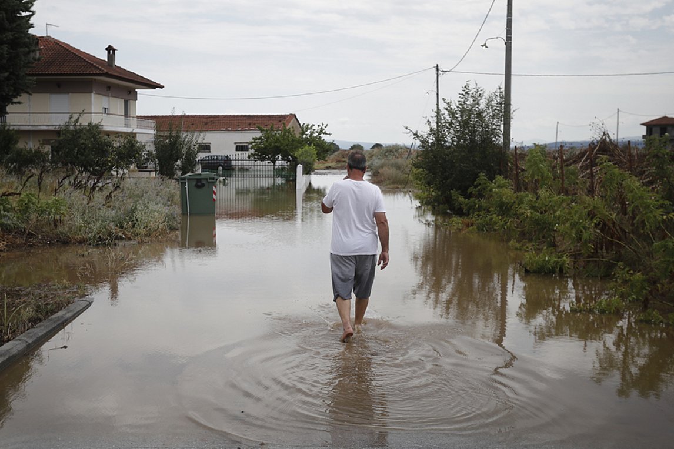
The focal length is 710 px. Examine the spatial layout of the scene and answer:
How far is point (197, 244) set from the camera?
14672 millimetres

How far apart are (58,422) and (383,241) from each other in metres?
3.57

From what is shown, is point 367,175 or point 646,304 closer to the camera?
point 646,304

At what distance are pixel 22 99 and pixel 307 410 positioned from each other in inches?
1645

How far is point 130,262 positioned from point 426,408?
7.95 meters

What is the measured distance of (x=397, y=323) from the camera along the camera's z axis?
8.08 m

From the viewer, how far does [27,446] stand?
4.57 m

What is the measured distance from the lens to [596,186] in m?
13.4

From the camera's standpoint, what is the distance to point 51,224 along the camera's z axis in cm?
1386

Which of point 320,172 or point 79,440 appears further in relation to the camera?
point 320,172

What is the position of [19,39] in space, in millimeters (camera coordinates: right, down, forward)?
(-11243, -6575, 25328)

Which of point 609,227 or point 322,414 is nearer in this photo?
point 322,414

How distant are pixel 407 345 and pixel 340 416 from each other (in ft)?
6.82

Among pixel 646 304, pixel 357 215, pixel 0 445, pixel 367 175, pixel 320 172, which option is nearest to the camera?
pixel 0 445

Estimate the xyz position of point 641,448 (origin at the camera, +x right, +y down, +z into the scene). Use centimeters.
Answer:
(198, 146, 465)

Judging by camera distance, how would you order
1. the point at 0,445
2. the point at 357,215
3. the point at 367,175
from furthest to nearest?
1. the point at 367,175
2. the point at 357,215
3. the point at 0,445

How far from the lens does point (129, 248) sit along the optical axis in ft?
44.7

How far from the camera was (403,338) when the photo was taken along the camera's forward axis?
7.46 m

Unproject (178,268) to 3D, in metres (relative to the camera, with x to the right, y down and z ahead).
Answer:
(-2.60, 0.72, 11.71)

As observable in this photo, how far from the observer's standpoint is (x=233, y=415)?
5.21 metres

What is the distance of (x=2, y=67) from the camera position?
25.2m

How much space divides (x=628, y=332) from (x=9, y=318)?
6515 mm

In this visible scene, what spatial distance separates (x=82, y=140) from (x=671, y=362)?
60.5 feet
